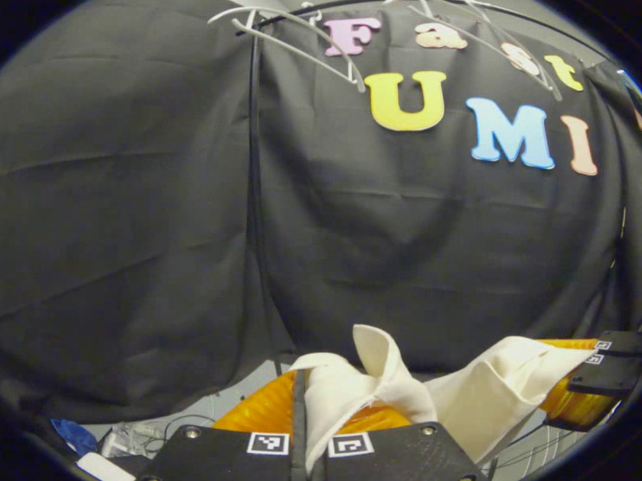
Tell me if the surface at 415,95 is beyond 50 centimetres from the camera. yes
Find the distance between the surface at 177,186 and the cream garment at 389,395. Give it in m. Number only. 0.784
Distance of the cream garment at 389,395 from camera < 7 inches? yes
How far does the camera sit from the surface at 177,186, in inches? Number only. 26.2
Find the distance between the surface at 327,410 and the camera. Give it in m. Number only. 0.082
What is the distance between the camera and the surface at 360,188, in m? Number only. 0.815
